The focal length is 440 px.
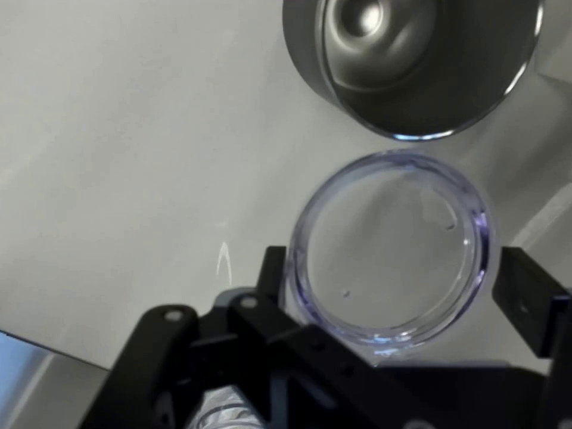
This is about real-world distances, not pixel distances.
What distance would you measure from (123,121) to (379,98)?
0.148 m

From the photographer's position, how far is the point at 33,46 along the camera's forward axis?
0.239 meters

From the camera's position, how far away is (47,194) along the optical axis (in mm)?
276

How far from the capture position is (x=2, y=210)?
0.278 metres

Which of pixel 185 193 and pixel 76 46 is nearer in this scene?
pixel 76 46

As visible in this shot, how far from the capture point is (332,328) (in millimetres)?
162

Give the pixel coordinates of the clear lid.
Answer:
(394, 238)

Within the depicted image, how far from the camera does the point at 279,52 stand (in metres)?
0.251

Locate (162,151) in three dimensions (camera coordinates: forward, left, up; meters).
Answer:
(0.271, 0.075, 0.039)

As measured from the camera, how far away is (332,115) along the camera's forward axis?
27.1 centimetres

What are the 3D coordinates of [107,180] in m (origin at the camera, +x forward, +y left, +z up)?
(0.276, 0.110, 0.021)

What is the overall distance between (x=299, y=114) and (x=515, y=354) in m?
0.296

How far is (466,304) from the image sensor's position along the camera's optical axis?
16.3 cm

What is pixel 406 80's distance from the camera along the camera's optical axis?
0.224 meters

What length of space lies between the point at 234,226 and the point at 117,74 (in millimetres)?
115

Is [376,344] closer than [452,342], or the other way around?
[376,344]

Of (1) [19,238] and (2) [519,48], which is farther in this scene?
(1) [19,238]

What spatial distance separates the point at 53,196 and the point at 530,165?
317 mm
